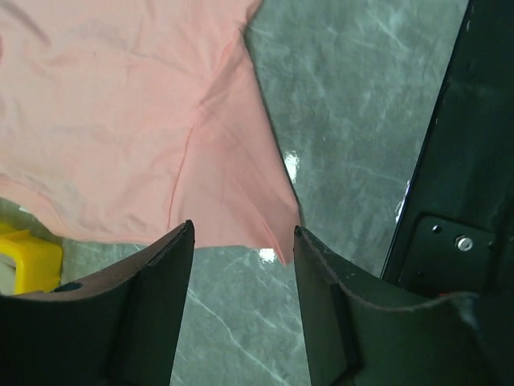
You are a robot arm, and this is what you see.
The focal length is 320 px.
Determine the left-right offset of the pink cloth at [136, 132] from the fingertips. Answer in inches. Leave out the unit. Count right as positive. -5.0
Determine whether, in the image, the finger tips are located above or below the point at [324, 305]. above
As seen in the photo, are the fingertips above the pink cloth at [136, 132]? no
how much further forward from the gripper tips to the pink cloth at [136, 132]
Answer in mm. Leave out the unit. 188
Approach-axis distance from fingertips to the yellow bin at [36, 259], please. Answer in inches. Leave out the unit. 3.3
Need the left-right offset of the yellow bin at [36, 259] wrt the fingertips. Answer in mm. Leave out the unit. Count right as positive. -246
